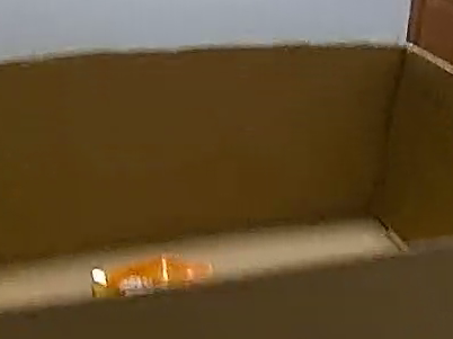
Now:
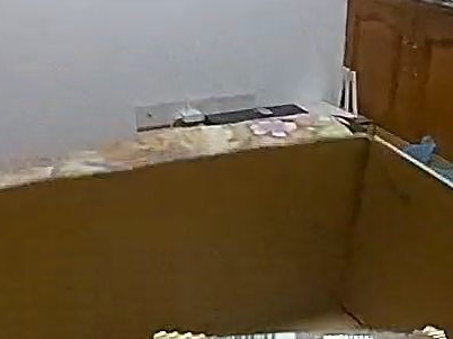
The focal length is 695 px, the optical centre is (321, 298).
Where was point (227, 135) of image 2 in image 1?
hidden
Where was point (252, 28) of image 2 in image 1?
out of view
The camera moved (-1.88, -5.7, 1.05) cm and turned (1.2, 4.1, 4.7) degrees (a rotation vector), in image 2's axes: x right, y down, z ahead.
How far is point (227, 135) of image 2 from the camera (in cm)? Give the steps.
In image 1: hidden, so can't triangulate
Estimated depth: about 149.5 cm
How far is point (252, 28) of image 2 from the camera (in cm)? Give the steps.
In image 1: out of view, so can't triangulate
Estimated depth: about 218.3 cm
